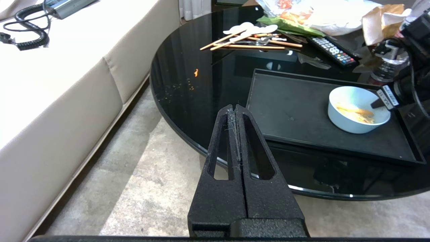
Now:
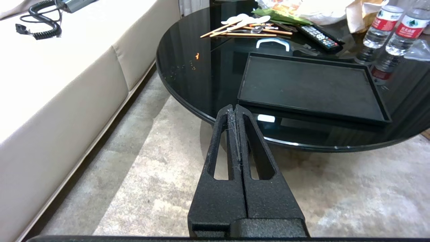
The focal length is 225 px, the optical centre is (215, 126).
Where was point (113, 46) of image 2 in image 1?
[105, 58]
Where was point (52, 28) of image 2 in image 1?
[39, 37]
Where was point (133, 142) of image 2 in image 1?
[128, 159]
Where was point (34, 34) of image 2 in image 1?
[17, 44]
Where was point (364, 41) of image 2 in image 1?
[384, 56]
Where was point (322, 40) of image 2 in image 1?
[336, 55]
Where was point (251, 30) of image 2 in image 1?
[256, 41]
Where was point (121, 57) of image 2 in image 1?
[113, 69]
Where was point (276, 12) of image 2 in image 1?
[284, 21]
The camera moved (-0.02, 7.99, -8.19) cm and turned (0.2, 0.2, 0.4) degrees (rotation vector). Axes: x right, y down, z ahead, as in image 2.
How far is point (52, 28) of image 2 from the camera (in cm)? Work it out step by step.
Match in image 1: (39, 37)
Lens distortion: small
Corrected for the turn = (39, 37) rotated by (-0.2, -0.2, -0.4) degrees = (37, 39)
Parallax in x = 37 − 52 = -15 px
Pixels from centre = 37 − 215 = -178 px
Depth = (focal length × move right − pixels from centre × move ahead) / parallax = (225 × (-0.02) − (-178) × (-8.19)) / (-15) = (-4.5 − 1457.82) / (-15) = -1462.32 / (-15) = 97.5 cm
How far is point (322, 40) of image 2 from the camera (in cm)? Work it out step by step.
Match in image 1: (336, 55)
Lens distortion: small
Corrected for the turn = (336, 55) rotated by (-0.2, -0.2, -0.4) degrees = (334, 55)
Parallax in y = 55 − 40 = 15 px
Pixels from centre = 55 − 126 = -71 px
Depth = (focal length × move down − pixels from centre × move ahead) / parallax = (225 × 7.99 − (-71) × (-8.19)) / 15 = (1797.75 − 581.49) / 15 = 1216.26 / 15 = 81.1 cm
